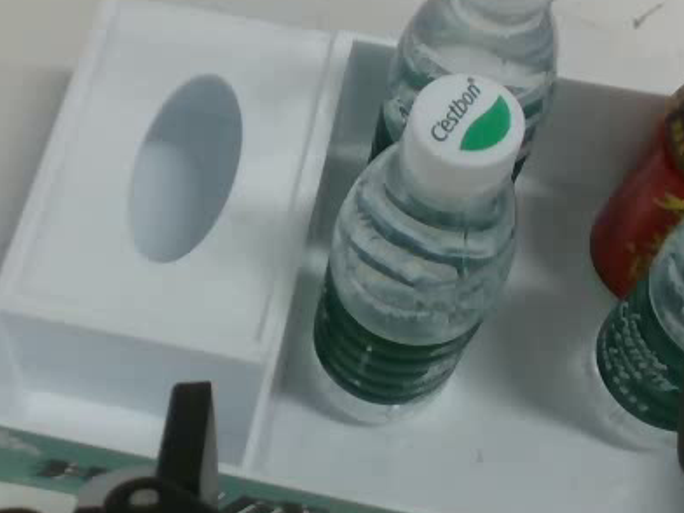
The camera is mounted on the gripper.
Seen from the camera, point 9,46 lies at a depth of 0.522 m.
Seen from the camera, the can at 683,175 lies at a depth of 0.396 m.
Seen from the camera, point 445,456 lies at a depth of 0.436 m.
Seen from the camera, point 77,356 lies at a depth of 0.389 m.
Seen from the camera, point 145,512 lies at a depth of 0.132 m.
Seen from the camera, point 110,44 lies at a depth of 0.428 m.
